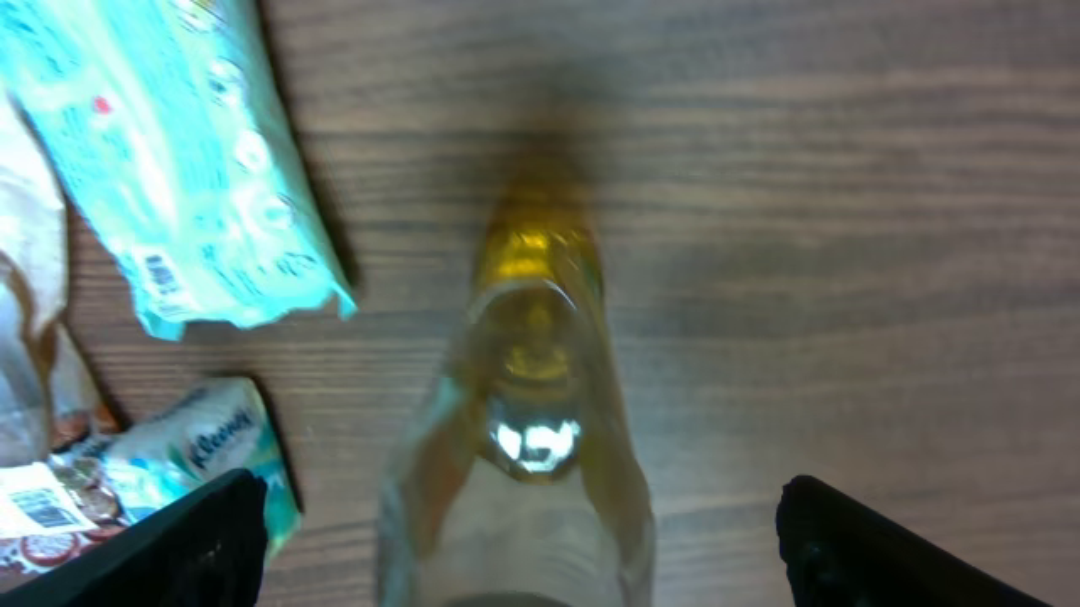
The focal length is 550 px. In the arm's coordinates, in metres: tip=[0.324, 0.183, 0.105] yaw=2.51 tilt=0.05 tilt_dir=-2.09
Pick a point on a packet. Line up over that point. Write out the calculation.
Packet: pixel (140, 81)
Where the gripper would land: (538, 285)
Gap right in the image ≈ -0.115 m
Gap up in the image ≈ 0.068 m
Image right, in the arm's axes = (cos(yaw), sin(yaw)) = (cos(2.51), sin(2.51)) = (-0.807, 0.590)
Image up, in the arm's axes = (-sin(yaw), cos(yaw)) = (-0.590, -0.807)
Move = gap right × image right + gap up × image up = -0.115 × (-0.807, 0.590) + 0.068 × (-0.590, -0.807) = (0.053, -0.123) m
New position = tip + move = (0.324, 0.183) + (0.053, -0.123) = (0.377, 0.060) m
Length of the move = √(0.053² + (-0.123)²) = 0.134 m
Lined up already (within 0.02 m)? 0.134 ≥ 0.02, so no
